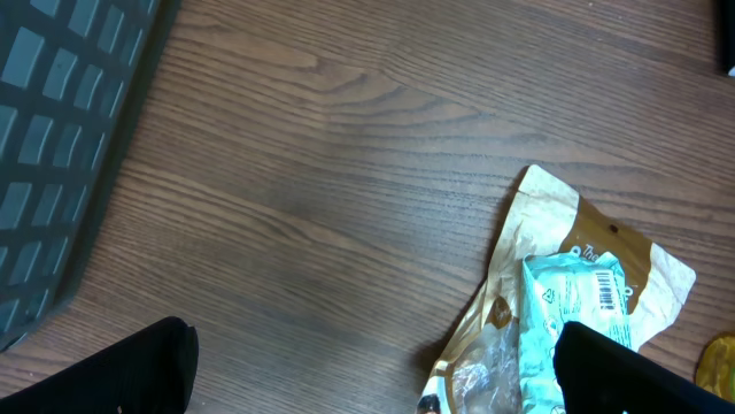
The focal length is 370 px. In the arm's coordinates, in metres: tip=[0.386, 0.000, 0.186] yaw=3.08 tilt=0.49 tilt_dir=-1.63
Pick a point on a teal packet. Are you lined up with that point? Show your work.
Teal packet: pixel (572, 286)
Going straight down, the gripper lands at: (366, 260)
Gap right in the image ≈ 0.133 m
Gap up in the image ≈ -0.010 m
Image right, in the arm's axes = (cos(yaw), sin(yaw)) = (cos(3.08), sin(3.08)) = (-0.998, 0.062)
Image up, in the arm's axes = (-sin(yaw), cos(yaw)) = (-0.062, -0.998)
Move = gap right · image right + gap up · image up = 0.133 · (-0.998, 0.062) + (-0.010) · (-0.062, -0.998) = (-0.132, 0.018) m
Goal = tip + move = (0.386, 0.000) + (-0.132, 0.018) = (0.254, 0.018) m
Distance to move = √((-0.132)² + 0.018²) = 0.133 m
Lined up (within 0.02 m)? 0.133 ≥ 0.02, so no
